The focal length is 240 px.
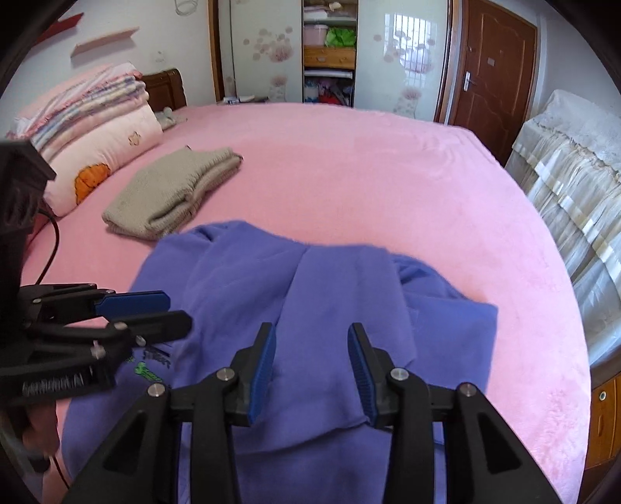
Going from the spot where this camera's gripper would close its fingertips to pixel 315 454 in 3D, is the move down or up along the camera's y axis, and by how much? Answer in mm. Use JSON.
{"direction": "down", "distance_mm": 131}

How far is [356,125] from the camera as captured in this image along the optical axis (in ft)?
2.689

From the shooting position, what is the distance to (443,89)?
121.2 centimetres

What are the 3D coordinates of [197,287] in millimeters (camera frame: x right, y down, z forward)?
(-121, 22, 233)

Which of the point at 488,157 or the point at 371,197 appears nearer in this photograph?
the point at 371,197

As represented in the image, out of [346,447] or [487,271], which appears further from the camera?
[487,271]

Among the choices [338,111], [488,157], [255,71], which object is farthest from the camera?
[255,71]

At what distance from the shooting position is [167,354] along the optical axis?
0.222 m

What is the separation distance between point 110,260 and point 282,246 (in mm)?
360

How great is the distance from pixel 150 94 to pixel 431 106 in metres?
2.064

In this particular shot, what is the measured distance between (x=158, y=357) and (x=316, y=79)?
229.4 cm

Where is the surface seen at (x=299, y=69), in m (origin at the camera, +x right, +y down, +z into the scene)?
(-0.099, -1.612, 1.447)

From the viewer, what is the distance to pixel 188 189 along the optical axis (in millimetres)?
379

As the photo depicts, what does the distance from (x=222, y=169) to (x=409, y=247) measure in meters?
0.407

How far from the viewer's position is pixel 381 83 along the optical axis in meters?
1.366

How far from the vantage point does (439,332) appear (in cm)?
23.6

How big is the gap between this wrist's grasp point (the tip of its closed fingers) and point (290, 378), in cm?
8.1

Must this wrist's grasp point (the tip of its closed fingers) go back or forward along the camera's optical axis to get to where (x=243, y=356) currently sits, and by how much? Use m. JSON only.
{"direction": "back", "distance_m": 0.039}

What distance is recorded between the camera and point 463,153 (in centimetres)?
66.1

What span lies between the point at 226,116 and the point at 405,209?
1.109m

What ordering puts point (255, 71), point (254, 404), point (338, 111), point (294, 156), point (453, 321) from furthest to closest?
point (255, 71) > point (338, 111) > point (294, 156) > point (453, 321) > point (254, 404)

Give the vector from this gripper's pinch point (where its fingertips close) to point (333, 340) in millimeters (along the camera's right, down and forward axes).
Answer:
(19, 29, 73)

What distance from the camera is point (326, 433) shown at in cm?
17.7

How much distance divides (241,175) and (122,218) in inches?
11.50

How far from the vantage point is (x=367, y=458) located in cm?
15.8

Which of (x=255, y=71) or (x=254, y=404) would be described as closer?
(x=254, y=404)

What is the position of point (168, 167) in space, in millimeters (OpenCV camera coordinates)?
(-339, -236, 454)
